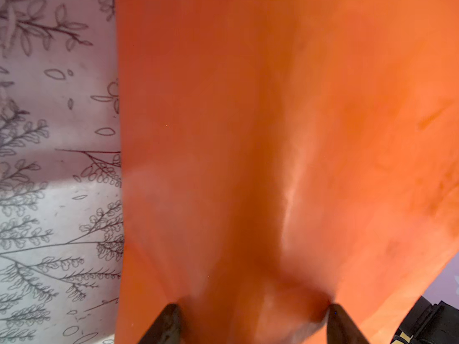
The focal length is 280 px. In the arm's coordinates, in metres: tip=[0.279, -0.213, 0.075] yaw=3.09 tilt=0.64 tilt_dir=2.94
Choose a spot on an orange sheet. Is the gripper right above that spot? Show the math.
Orange sheet: pixel (360, 46)
Where the gripper would land: (252, 320)
Error right in the image ≈ 0.017 m
Error up in the image ≈ 0.082 m
Image right, in the arm's axes = (cos(yaw), sin(yaw)) = (cos(3.09), sin(3.09)) = (-0.999, 0.052)
Image up, in the arm's axes = (-sin(yaw), cos(yaw)) = (-0.052, -0.999)
Move = error right × image right + error up × image up = 0.017 × (-0.999, 0.052) + 0.082 × (-0.052, -0.999) = (-0.021, -0.081) m
Target = tip + move = (0.279, -0.213) + (-0.021, -0.081) = (0.258, -0.294) m
Distance to move = √((-0.021)² + (-0.081)²) = 0.084 m
Lined up (within 0.02 m)? 0.084 ≥ 0.02, so no
